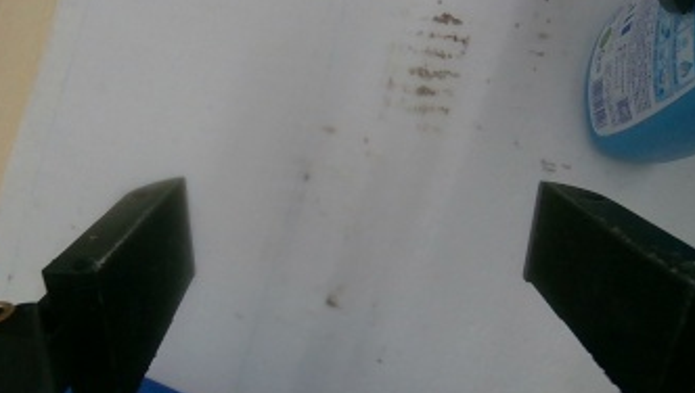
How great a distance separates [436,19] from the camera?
273mm

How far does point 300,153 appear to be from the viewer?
0.28m

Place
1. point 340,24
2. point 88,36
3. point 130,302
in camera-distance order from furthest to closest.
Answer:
point 88,36 > point 340,24 > point 130,302

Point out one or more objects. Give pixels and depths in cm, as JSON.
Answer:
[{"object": "mat", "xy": [430, 55], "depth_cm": 27.2}, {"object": "labelled bottle", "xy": [677, 74], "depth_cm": 17.8}]

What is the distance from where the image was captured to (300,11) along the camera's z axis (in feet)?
0.93

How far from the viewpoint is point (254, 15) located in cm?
28.6

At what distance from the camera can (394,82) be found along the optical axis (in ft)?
0.90

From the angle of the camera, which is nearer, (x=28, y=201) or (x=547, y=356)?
(x=547, y=356)

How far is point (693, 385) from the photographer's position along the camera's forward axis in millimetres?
71

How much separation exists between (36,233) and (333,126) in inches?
8.45

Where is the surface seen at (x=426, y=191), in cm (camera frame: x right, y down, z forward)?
(4.5, -0.3, 26.6)

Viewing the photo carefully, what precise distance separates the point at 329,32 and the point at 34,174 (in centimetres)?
22.3

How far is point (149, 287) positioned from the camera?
8.1 centimetres

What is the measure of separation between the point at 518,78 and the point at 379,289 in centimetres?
14.4

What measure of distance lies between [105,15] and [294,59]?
0.14 m

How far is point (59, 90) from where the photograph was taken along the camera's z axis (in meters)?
0.30

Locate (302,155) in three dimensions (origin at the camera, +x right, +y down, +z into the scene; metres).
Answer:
(-0.028, -0.025, 0.276)

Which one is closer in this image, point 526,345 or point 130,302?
point 130,302
